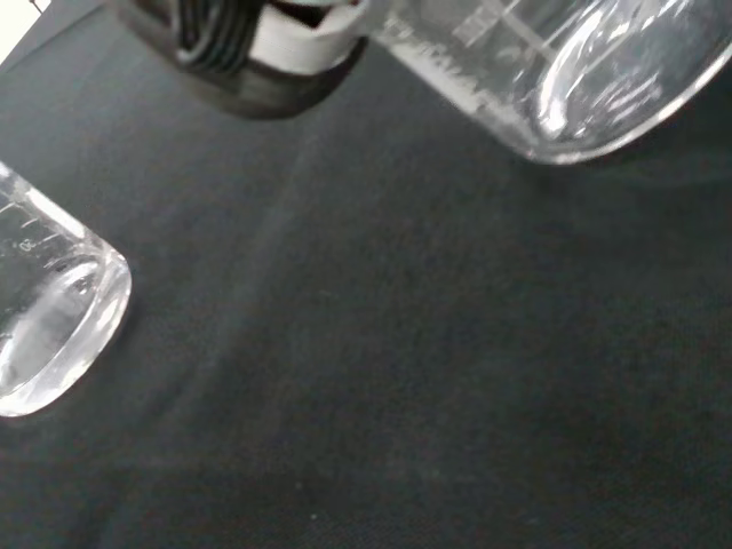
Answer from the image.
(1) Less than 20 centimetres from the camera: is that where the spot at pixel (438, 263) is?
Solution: Yep
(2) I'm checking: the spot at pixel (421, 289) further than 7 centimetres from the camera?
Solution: Yep
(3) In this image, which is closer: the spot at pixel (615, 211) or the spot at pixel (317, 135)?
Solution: The spot at pixel (615, 211) is nearer.
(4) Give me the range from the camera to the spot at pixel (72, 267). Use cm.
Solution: Maybe 21.9 centimetres.
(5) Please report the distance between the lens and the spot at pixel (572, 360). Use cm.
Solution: Roughly 12.3 centimetres from the viewpoint.
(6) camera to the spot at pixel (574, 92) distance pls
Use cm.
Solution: It's 15.0 centimetres away.
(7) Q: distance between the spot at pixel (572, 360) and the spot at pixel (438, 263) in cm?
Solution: They're about 4.3 centimetres apart.
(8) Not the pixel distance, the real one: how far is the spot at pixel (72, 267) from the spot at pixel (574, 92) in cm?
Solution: Somewhere around 15.7 centimetres.
